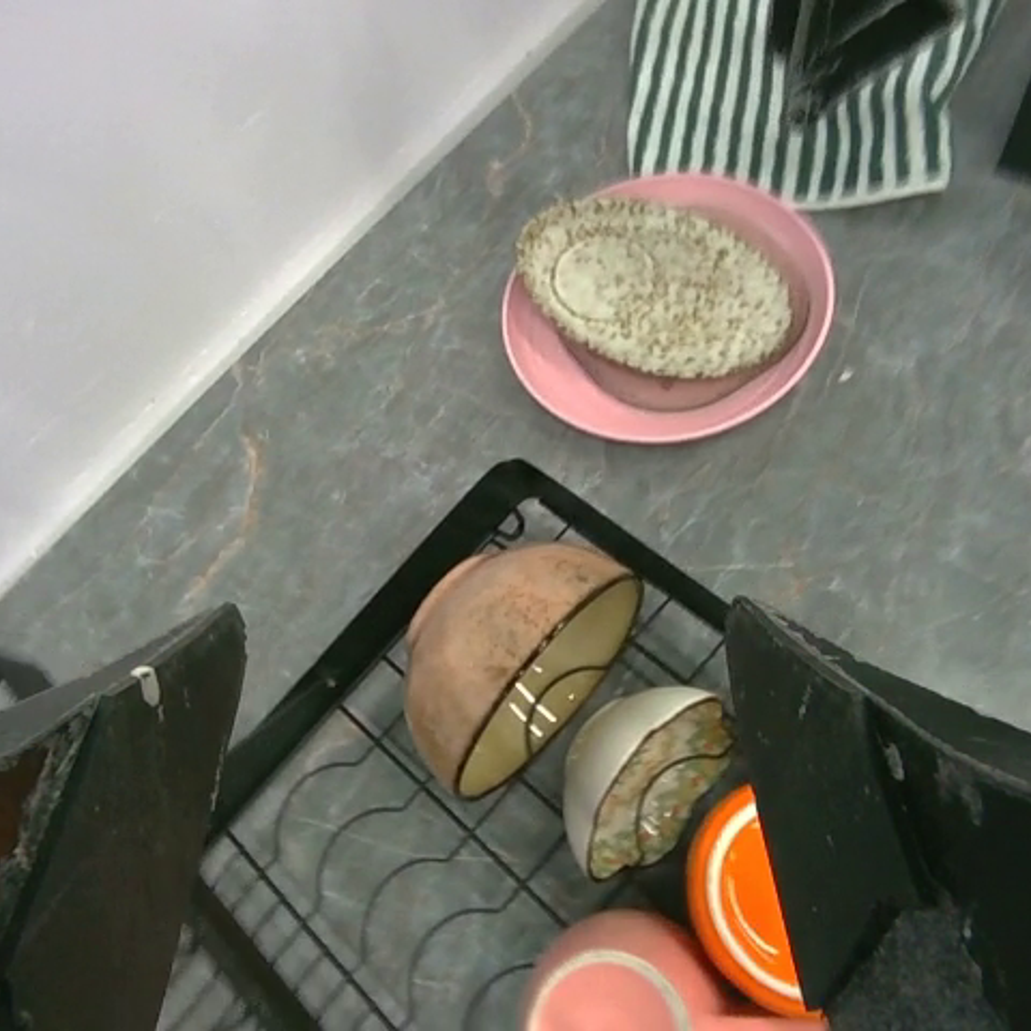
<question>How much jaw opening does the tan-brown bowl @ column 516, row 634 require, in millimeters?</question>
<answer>Somewhere near 114 millimeters.</answer>
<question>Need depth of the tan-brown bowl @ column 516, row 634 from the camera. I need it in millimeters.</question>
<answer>Depth: 334 millimeters.</answer>
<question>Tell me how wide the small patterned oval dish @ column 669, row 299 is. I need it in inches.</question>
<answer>It's about 7.8 inches across.</answer>
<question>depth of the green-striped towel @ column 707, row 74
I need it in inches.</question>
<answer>Estimated at 23.6 inches.</answer>
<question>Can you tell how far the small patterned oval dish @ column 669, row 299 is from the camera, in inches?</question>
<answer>It's roughly 20.4 inches from the lens.</answer>
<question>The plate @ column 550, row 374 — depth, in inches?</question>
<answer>That's 20.3 inches.</answer>
